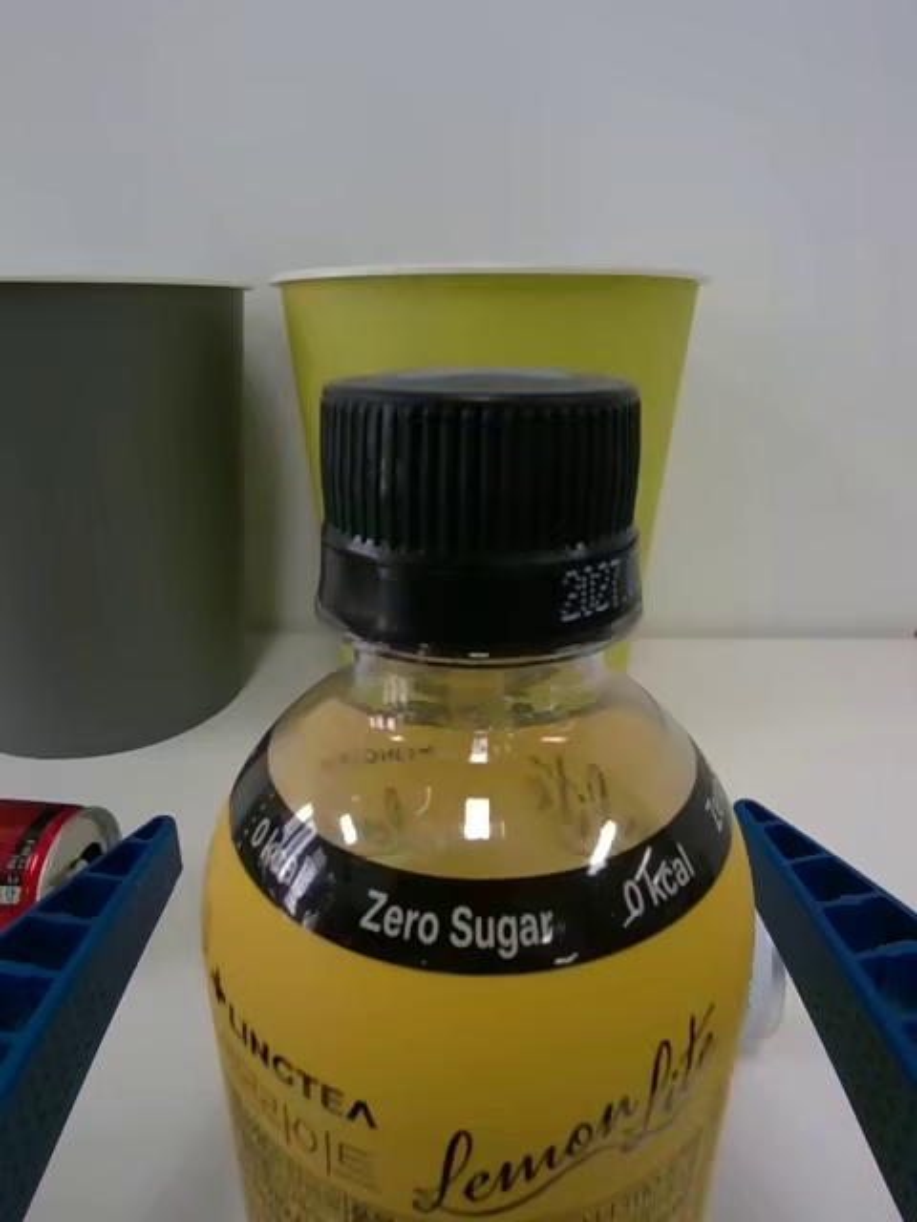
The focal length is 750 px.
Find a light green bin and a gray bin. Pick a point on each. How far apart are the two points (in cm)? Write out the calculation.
Light green bin: at (488, 321), depth ≈ 27.8 cm
Gray bin: at (121, 514), depth ≈ 34.7 cm
Gap in the image plane ≈ 17.9 cm
Depth gap = 34.7 - 27.8 = 6.9 cm
Distance = sqrt(gap in the image plane^2 + depth gap^2) = sqrt(17.9^2 + 6.9^2) = 19.2 cm
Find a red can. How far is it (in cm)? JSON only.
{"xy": [42, 852], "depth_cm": 24.7}
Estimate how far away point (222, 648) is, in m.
0.43
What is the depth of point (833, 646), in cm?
51.9
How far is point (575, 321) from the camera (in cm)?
28.2
